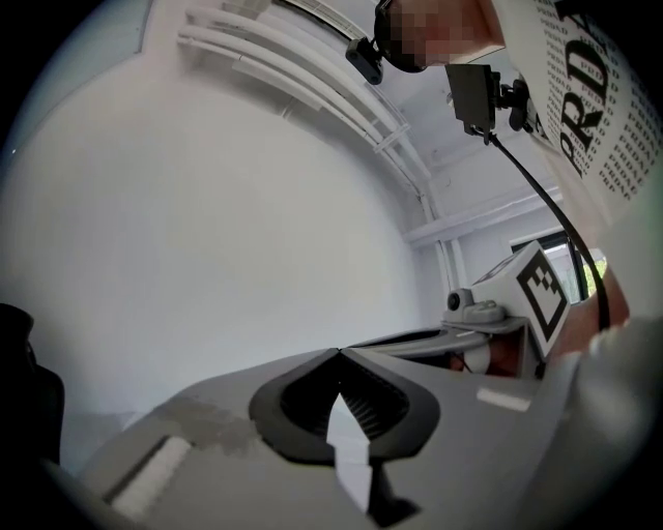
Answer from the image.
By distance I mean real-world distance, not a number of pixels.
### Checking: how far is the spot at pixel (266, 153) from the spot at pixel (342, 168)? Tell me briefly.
Approximately 67.5 cm.

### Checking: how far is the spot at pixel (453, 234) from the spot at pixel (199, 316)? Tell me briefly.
Approximately 212.0 cm.

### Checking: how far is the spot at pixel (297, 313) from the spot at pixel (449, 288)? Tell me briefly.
Approximately 163.6 cm.

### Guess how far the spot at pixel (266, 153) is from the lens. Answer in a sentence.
Its depth is about 77.2 cm.

